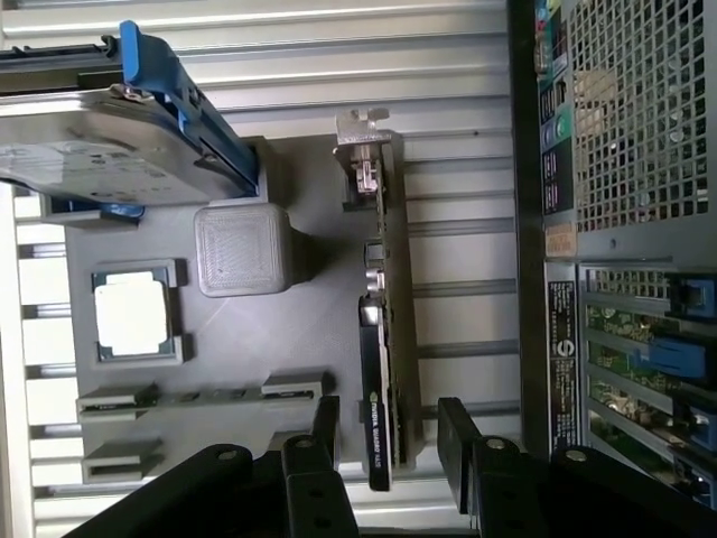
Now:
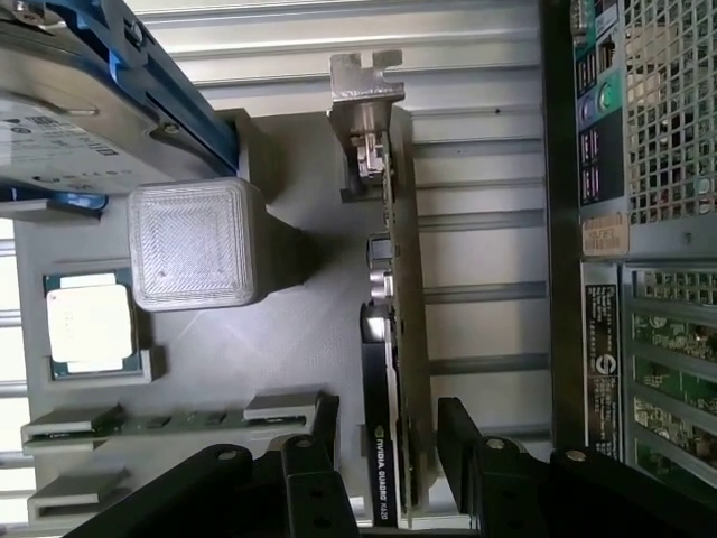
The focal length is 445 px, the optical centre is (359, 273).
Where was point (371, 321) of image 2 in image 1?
[367, 309]
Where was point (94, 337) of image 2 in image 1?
[135, 325]
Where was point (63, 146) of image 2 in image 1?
[124, 171]
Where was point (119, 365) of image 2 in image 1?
[155, 349]
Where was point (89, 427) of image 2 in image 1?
[132, 400]
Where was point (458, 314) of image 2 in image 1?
[442, 306]
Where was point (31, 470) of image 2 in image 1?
[79, 439]
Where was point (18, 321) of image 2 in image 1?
[68, 312]
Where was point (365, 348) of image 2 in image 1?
[362, 330]
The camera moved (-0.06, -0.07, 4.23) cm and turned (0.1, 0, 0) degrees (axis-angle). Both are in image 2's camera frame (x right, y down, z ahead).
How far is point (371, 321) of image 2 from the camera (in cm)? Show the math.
Same point in image 1: (367, 309)
Lens distortion: small
Without the rotation = (367, 309) rotated by (-0.1, 0, 0) degrees = (367, 310)
Parallax in y = 310 - 321 = -11 px
Pixels from centre = 310 - 273 = 37 px
Depth = (focal length · move down - pixels from centre · move ahead) / parallax = (445 · (-0.07) - 37 · 4.23) / (-11) = (-31.15 - 156.51) / (-11) = -187.66 / (-11) = 17.1 cm
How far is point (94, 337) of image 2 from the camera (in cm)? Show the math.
Same point in image 1: (135, 325)
Lens distortion: small
Without the rotation = (135, 325) rotated by (-0.1, 0, 0) degrees = (135, 326)
Parallax in x = 135 - 94 = 41 px
Pixels from centre = 135 - 359 = -224 px
Depth = (focal length · move right - pixels from centre · move ahead) / parallax = (445 · (-0.06) - (-224) · 4.23) / 41 = (-26.7 - (-947.52)) / 41 = 920.82 / 41 = 22.5 cm
